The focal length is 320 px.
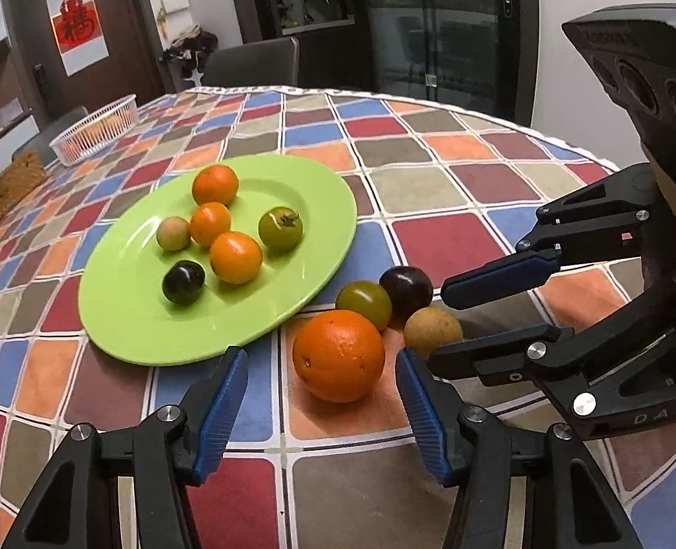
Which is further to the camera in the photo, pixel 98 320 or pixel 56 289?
pixel 56 289

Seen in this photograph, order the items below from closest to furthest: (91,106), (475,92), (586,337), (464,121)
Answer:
(586,337) → (464,121) → (475,92) → (91,106)

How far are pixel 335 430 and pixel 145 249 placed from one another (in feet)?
0.668

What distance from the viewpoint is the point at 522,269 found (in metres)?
0.123

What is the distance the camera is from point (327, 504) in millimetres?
106

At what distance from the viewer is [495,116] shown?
104.7 centimetres

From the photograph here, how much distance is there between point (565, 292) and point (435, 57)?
1282mm

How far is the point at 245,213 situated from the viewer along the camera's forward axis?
9.57 inches

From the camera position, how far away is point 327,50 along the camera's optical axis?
1.947 m

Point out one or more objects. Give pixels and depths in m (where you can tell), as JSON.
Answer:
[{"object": "white mesh basket", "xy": [95, 129]}, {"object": "tan fruit", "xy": [432, 331], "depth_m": 0.135}, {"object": "woven box", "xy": [6, 192]}, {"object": "dark plum", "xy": [407, 286], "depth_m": 0.155}, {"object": "checked tablecloth", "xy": [428, 168], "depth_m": 0.274}, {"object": "green tomato", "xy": [365, 303], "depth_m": 0.149}]

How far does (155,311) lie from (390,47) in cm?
142.6

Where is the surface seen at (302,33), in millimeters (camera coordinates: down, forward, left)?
(-1646, 1706, 220)

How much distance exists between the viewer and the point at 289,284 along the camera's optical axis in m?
0.172

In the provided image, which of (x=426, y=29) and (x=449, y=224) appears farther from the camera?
(x=426, y=29)

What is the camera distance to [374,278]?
0.619ft

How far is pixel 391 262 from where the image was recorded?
7.71 inches

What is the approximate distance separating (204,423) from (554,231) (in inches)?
5.89

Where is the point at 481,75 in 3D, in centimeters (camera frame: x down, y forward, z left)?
(-77.0, 97.3, -57.2)
